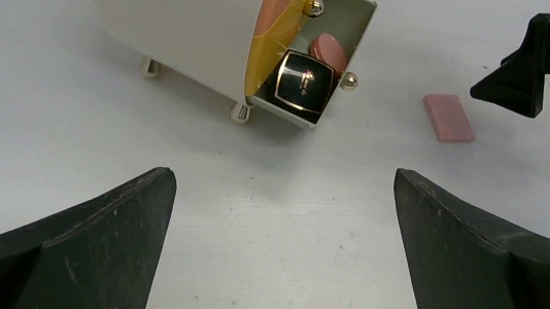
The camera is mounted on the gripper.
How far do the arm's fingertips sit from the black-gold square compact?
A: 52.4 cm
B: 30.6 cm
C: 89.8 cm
B
